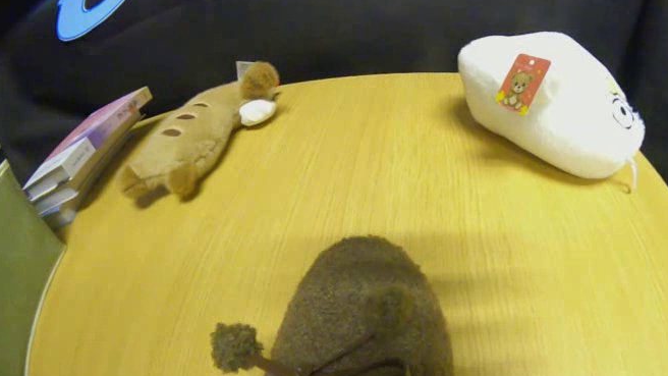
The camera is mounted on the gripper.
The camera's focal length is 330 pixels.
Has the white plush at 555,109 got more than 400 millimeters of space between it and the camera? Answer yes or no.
No.
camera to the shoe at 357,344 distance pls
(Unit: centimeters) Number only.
11.7
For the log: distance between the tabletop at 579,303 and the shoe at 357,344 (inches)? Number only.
5.6
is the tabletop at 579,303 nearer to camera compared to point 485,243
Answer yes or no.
Yes.
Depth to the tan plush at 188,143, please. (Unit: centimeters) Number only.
34.6
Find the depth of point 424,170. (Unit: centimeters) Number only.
29.4
